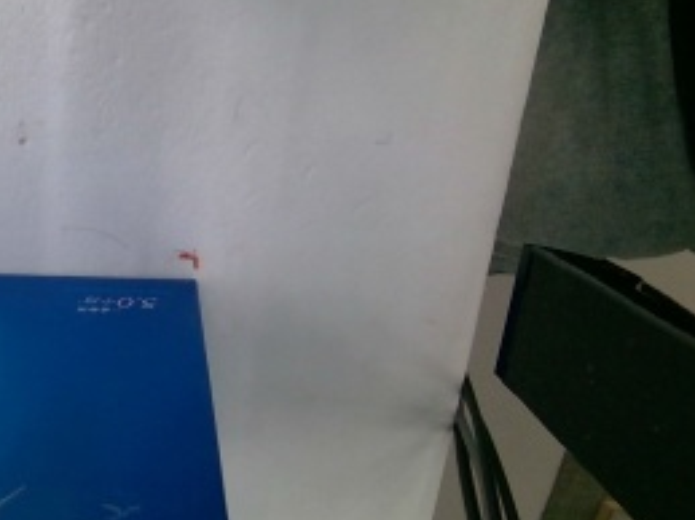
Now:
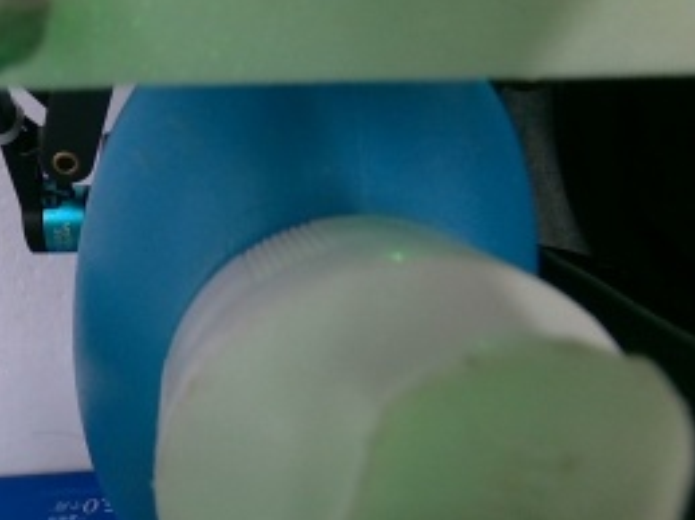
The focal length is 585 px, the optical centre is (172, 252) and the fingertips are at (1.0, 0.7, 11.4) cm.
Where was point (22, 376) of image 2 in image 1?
[59, 156]
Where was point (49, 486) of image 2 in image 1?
[79, 284]
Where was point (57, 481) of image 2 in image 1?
[89, 281]
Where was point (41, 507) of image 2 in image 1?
[69, 300]
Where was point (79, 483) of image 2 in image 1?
[113, 285]
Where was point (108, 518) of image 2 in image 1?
[147, 312]
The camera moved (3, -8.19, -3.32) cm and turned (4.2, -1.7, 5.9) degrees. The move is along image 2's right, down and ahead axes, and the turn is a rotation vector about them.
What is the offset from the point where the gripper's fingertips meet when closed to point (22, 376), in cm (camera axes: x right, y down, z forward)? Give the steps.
Same point in image 1: (59, 156)
Lens distortion: small
With the camera's turn undone = (59, 156) rotated by (-4.2, 1.7, -5.9) degrees = (71, 211)
Disparity in y = 211 - 376 = -165 px
Pixels from centre = 211 - 252 = -41 px
Depth = (focal length * move down - pixels from centre * move ahead) / disparity = (585 * (-8.19) - (-41) * (-3.32)) / (-165) = (-4791.15 - 136.12) / (-165) = -4927.27 / (-165) = 29.9 cm
Right of the camera = (x - centre x) * depth / focal length = (22 - 172) * 29.9 / 585 = -7.7 cm
Down from the camera = (y - centre y) * depth / focal length = (376 - 252) * 29.9 / 585 = 6.3 cm
From the fingertips = (right, down, depth) - fingertips = (-7.7, 6.3, 29.9) - (1.0, 0.7, 11.4) = (-8.7, 5.6, 18.5) cm
Would the fingertips close on that exact spot? no
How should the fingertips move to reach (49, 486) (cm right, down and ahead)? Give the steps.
Same point in image 1: (79, 284)
Lens distortion: small
With the camera's turn undone = (79, 284) rotated by (-4.2, 1.7, -5.9) degrees = (102, 336)
Disparity in y = 336 - 486 = -150 px
Pixels from centre = 336 - 252 = 84 px
Depth = (focal length * move down - pixels from centre * move ahead) / disparity = (585 * (-8.19) - 84 * (-3.32)) / (-150) = (-4791.15 - (-278.88)) / (-150) = -4512.27 / (-150) = 30.1 cm
Right of the camera ≈ -6.4 cm
Down from the camera ≈ 12.2 cm
From the fingertips = (right, down, depth) - fingertips = (-6.4, 12.2, 30.1) - (1.0, 0.7, 11.4) = (-7.4, 11.5, 18.7) cm
Would the fingertips close on that exact spot? no
